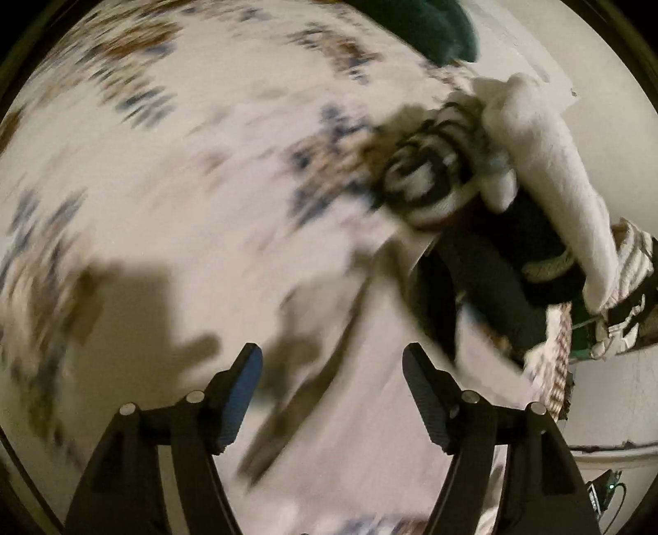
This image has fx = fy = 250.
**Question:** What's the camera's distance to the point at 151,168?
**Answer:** About 6 inches from the camera.

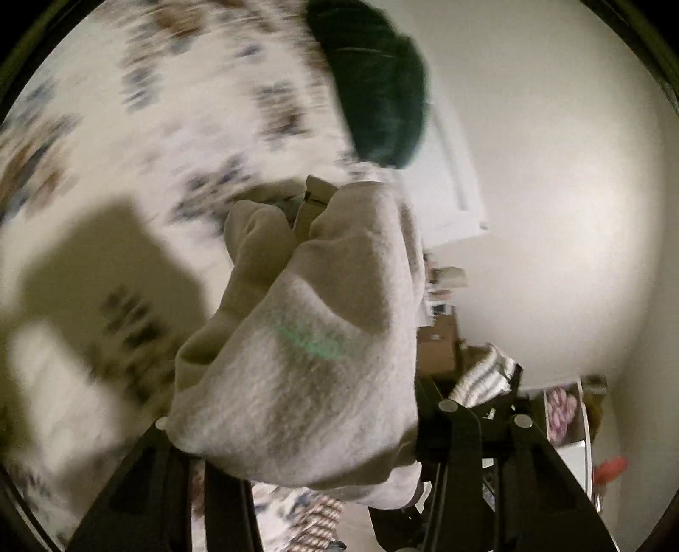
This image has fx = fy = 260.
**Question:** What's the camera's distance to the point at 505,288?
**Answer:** About 62 inches from the camera.

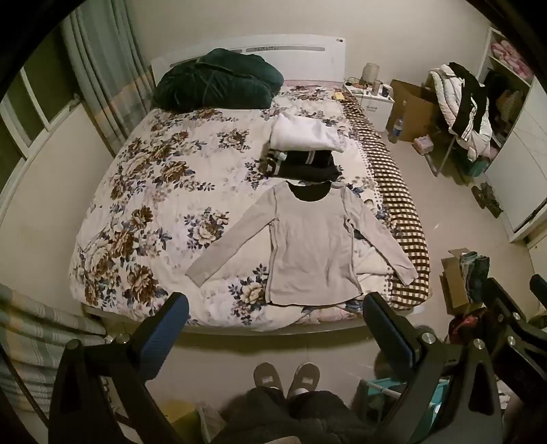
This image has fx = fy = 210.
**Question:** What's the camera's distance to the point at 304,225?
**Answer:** About 30 inches from the camera.

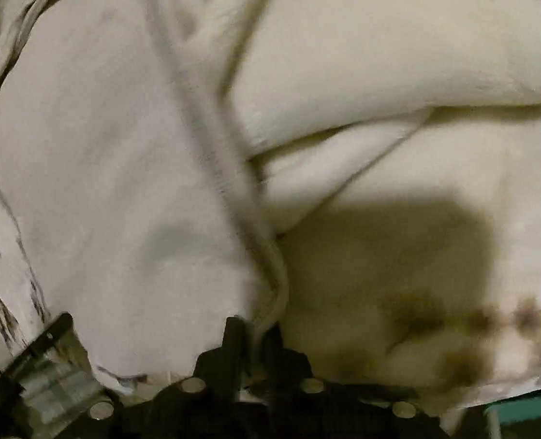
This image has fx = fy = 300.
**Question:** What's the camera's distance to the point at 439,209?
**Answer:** About 4 inches from the camera.

